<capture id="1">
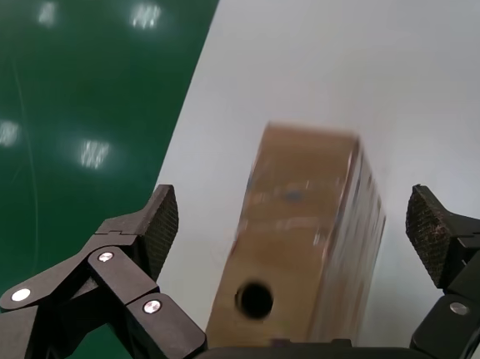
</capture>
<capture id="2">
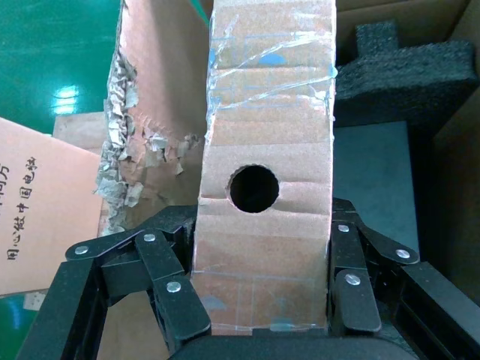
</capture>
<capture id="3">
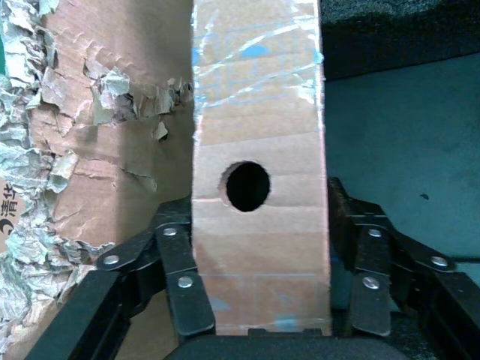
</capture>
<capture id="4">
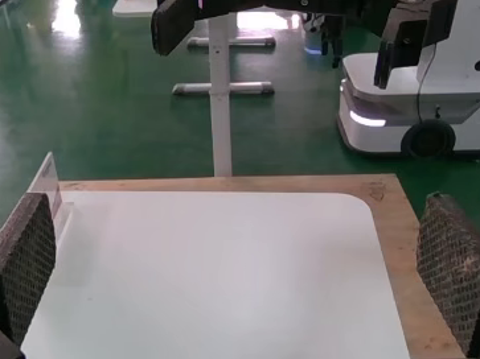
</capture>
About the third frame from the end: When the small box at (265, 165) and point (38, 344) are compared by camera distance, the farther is the small box at (265, 165).
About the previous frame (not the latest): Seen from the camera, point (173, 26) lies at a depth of 20 cm.
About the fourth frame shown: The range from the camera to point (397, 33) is 24 cm.
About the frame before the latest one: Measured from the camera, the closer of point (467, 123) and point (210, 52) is point (210, 52).
